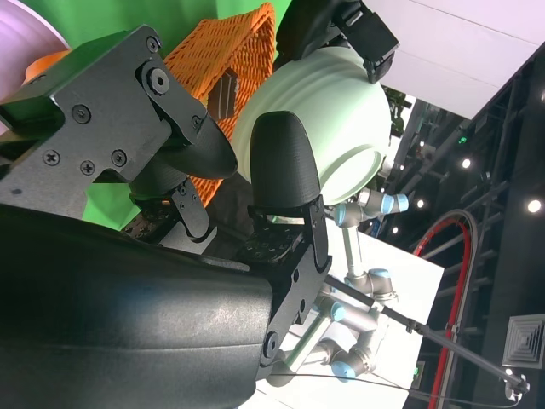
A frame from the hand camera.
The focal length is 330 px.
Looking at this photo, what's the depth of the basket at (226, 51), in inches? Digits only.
14.3
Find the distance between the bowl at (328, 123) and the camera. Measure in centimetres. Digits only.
32.0
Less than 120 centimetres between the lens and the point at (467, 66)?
nope
